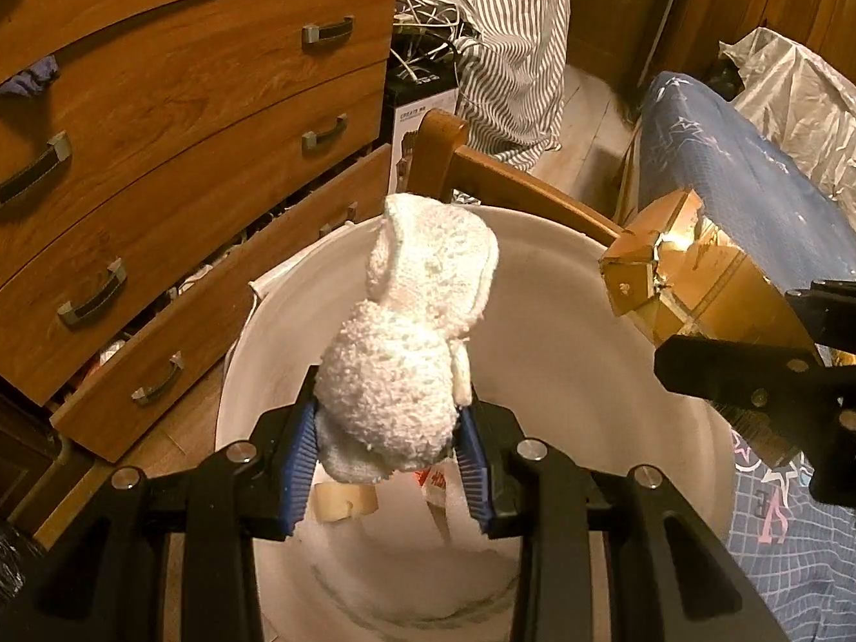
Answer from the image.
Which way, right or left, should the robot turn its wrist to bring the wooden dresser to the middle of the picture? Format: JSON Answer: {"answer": "left"}
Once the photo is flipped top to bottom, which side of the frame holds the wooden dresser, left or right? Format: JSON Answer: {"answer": "left"}
